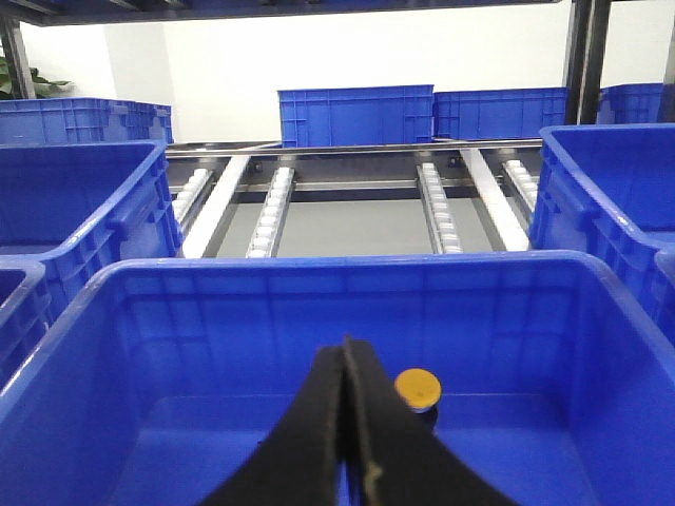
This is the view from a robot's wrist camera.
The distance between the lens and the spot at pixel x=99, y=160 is 76 centimeters.
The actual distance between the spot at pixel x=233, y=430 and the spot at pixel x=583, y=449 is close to 31 centimeters.
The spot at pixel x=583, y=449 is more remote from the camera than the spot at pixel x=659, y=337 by 10 centimeters.
